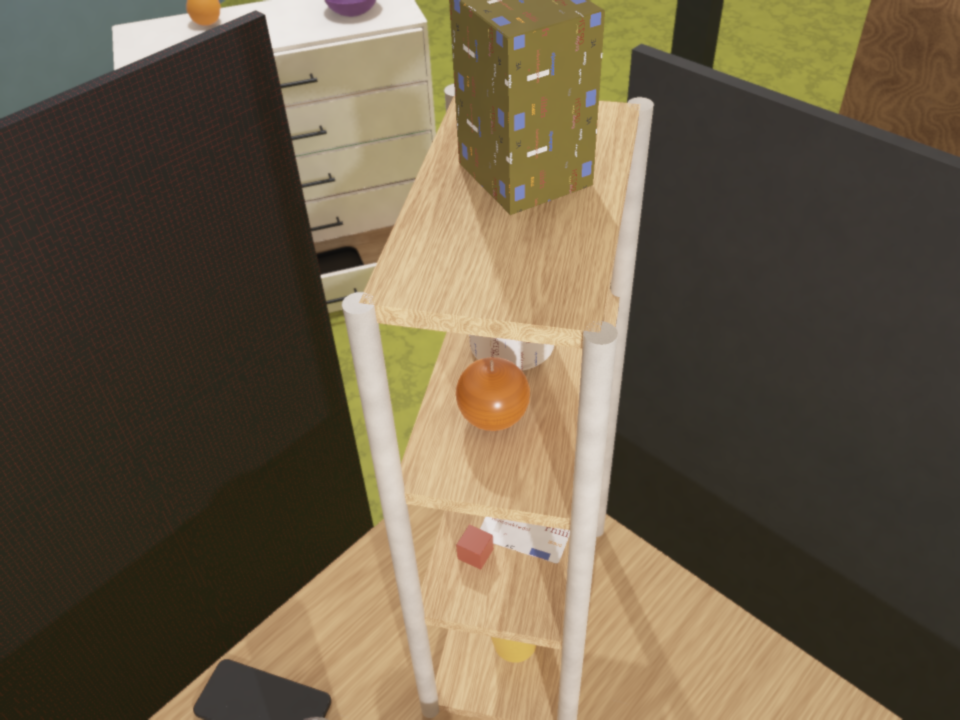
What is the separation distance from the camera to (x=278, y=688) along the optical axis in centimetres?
99.6

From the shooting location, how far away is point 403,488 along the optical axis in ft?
2.25

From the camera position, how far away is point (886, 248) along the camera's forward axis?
99.2 cm

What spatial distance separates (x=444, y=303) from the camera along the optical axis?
54.8 centimetres

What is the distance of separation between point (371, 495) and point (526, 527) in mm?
1213

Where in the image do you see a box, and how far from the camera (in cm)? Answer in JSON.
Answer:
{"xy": [527, 95], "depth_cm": 55.1}

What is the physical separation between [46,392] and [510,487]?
0.71 meters

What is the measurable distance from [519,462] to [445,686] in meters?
0.40

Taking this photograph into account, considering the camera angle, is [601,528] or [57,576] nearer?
[601,528]

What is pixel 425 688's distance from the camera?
0.92 m

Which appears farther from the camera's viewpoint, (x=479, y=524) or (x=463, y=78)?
(x=479, y=524)

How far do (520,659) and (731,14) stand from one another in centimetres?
341.2

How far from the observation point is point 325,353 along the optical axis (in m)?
1.48

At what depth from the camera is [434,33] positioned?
3.69 metres

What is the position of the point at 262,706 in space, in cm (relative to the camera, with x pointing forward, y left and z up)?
(98.2, 24.1, -38.3)

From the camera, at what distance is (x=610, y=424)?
972mm

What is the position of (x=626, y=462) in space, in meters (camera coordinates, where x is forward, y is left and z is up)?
(1.592, -0.263, -0.184)

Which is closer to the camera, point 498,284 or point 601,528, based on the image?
point 498,284
